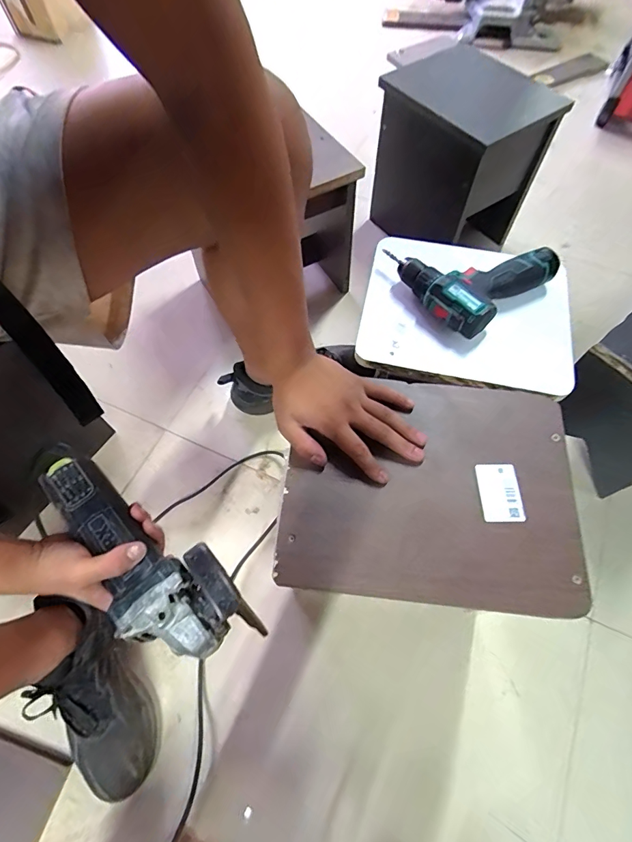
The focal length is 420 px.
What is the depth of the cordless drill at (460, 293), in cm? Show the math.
Endpoints: (396, 269), (560, 266)
True size: about 25.1 cm
Size in pixels = sqrt((560 - 396)^2 + (269 - 266)^2) = 164 px
Distance = focal length * true size / size in pixels = 420 * 25.1 / 164 = 64.3 cm
